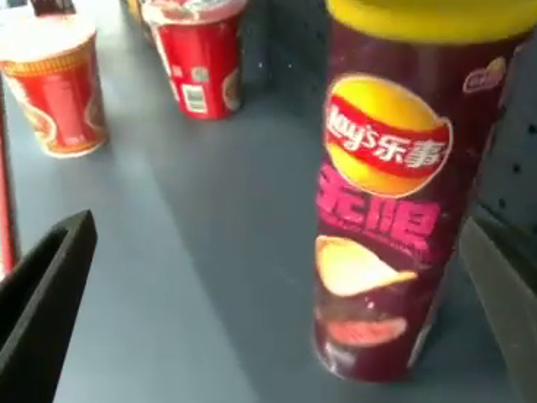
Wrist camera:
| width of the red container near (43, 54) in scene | 2.9 inches |
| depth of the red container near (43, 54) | 15.5 inches |
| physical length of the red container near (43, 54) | 5.0 inches |
